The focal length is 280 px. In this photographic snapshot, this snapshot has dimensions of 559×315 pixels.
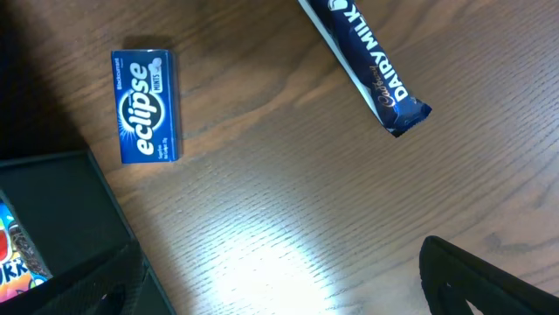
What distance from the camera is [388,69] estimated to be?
196 millimetres

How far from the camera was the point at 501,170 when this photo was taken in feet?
0.798

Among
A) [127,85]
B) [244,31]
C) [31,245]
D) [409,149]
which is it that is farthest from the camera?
[409,149]

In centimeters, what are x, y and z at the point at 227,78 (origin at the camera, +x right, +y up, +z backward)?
(-3.8, 6.0, -21.7)

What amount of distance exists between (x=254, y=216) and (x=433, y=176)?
15.5 centimetres

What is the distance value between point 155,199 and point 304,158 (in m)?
0.123

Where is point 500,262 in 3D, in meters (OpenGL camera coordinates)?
(0.203, -0.096, -0.254)

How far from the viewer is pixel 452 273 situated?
0.074m

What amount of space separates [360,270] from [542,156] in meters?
0.188

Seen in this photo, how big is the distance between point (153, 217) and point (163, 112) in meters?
0.087

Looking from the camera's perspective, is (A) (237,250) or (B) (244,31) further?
(A) (237,250)

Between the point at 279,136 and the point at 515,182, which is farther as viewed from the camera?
the point at 515,182

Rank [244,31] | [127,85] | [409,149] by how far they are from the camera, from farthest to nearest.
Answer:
1. [409,149]
2. [244,31]
3. [127,85]

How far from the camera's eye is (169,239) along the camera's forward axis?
229mm

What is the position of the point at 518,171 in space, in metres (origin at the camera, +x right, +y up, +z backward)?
(0.211, -0.014, -0.245)

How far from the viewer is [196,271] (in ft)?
0.770

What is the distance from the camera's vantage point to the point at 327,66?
0.221 m

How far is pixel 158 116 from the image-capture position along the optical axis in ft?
0.642

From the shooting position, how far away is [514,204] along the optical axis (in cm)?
24.8

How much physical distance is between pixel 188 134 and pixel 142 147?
0.035 m

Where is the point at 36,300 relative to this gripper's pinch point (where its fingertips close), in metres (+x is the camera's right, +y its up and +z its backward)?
(-0.052, 0.004, 0.034)

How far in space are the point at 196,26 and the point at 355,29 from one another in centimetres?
11.6

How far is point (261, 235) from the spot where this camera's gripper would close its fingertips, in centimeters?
14.4

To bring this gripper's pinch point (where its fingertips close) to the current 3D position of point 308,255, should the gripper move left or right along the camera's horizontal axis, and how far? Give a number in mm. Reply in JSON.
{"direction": "right", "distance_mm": 27}

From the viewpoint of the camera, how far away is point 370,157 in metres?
0.233

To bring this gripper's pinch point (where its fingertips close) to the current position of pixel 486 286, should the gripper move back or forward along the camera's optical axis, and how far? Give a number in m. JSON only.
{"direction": "back", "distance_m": 0.032}
